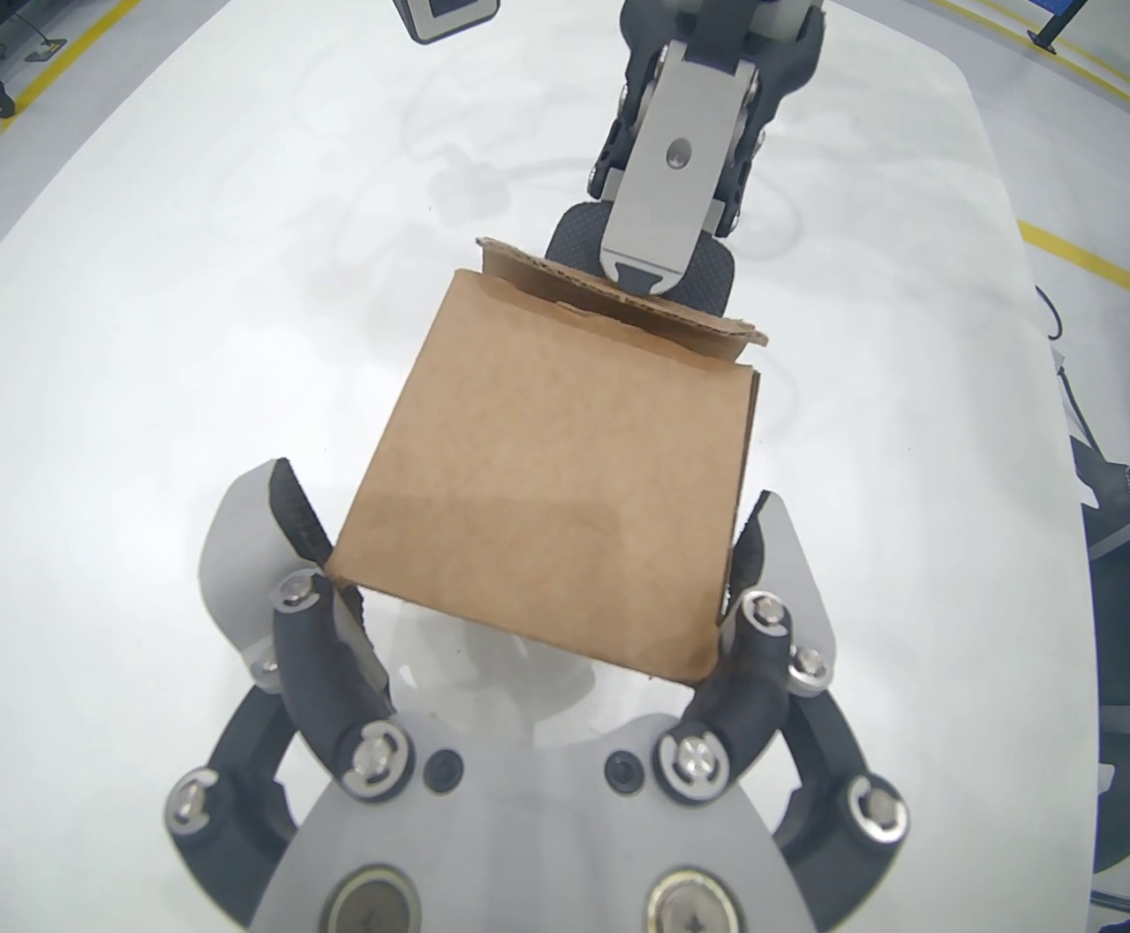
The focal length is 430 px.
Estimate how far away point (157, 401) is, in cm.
16.8
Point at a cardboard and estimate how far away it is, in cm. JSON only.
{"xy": [551, 487], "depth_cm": 9.0}
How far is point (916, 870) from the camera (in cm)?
14.3
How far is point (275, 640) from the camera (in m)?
0.073
